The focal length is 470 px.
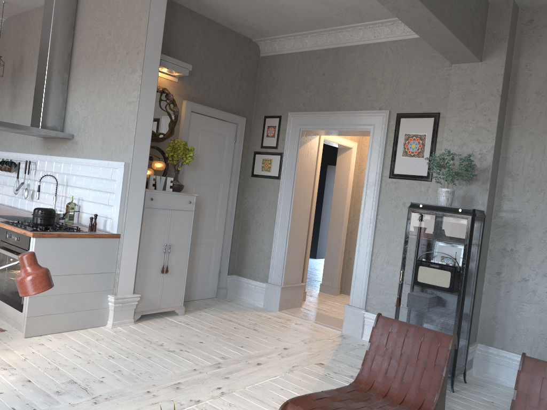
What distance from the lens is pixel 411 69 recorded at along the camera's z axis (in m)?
4.82

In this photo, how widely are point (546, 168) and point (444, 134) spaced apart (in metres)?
0.90

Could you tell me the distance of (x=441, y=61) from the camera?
463 cm

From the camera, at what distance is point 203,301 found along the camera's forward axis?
5.73 m

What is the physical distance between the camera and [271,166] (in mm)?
5892

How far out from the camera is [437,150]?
459 centimetres

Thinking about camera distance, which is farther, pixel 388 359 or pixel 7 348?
pixel 7 348

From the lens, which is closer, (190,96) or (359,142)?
(190,96)

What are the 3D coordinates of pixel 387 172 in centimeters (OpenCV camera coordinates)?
(97, -34, 491)

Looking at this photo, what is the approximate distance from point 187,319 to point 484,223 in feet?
9.93

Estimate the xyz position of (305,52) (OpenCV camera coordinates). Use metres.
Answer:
(0.14, -1.84, 5.68)

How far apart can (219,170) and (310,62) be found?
1683mm

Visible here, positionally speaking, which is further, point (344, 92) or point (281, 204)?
point (281, 204)

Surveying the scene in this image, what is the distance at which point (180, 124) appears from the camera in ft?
17.2

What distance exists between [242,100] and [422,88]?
230cm

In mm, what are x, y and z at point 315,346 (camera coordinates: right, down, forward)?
(204, 1346, 4489)

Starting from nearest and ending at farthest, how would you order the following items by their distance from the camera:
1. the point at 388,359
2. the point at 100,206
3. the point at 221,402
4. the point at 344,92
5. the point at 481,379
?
the point at 388,359
the point at 221,402
the point at 481,379
the point at 100,206
the point at 344,92

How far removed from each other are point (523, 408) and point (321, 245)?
8.85 metres

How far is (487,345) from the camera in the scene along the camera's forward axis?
4191 millimetres

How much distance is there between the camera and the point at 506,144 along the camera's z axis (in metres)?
4.21

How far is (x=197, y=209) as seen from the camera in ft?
18.2

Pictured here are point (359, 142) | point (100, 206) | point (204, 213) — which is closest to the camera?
point (100, 206)

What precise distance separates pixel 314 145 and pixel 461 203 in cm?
220
